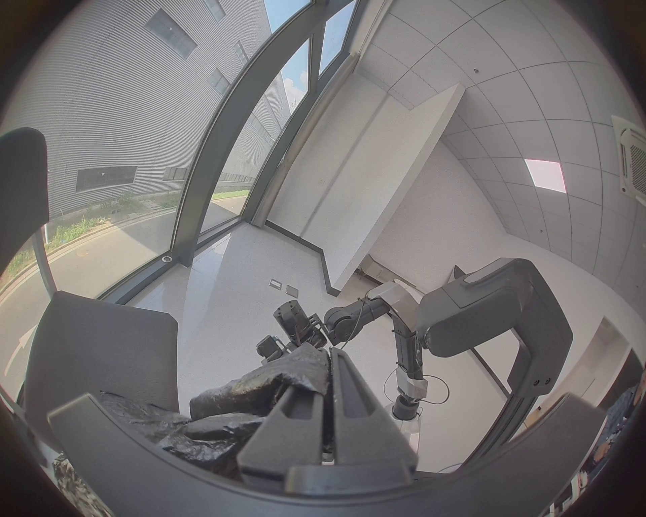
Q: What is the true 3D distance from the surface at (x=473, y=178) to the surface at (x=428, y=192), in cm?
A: 129.1
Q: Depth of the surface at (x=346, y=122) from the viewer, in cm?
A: 226.0
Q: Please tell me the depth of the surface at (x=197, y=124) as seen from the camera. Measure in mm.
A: 646
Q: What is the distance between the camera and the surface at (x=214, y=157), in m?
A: 0.806
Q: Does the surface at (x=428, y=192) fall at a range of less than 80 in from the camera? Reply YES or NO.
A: NO
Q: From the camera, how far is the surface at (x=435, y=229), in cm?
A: 297.8
